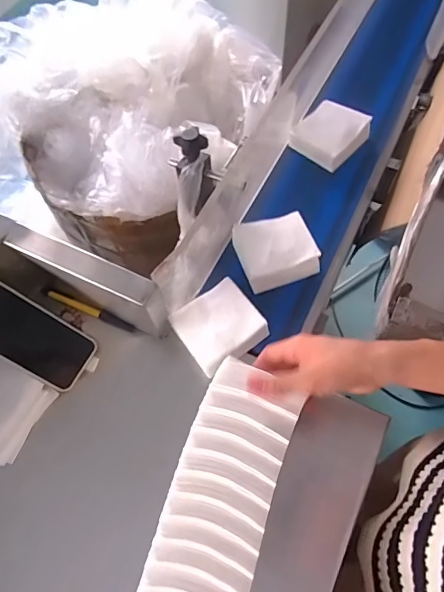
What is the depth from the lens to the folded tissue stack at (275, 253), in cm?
58.2
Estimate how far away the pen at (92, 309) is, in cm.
57.6
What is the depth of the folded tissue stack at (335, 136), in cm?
67.5
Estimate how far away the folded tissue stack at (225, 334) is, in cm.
53.9
